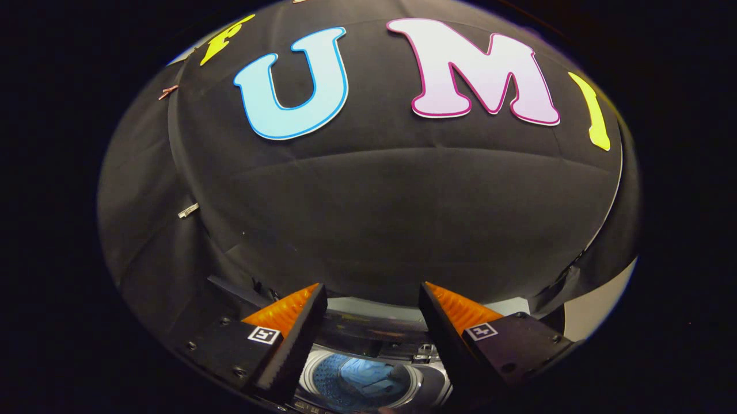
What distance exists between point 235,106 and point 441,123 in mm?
518

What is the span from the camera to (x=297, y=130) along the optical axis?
352 mm

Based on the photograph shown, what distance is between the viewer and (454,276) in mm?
514

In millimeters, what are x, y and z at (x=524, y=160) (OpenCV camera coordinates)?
(318, -131, 287)

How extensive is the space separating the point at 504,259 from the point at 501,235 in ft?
0.39

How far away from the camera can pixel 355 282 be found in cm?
61.3

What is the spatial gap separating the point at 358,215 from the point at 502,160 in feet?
1.16

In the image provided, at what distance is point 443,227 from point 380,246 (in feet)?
0.56

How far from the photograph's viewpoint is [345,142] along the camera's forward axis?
0.35 m

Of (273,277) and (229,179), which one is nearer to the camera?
(229,179)

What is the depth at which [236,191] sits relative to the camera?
0.49m

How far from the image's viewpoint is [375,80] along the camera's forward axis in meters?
0.27

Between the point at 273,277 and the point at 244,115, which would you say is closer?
the point at 244,115

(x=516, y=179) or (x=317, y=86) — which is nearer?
(x=317, y=86)

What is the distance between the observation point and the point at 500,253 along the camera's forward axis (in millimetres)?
431

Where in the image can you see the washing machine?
(369, 350)

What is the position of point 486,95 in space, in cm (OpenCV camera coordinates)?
(21.3, -25.8, 23.5)

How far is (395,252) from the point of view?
0.49m
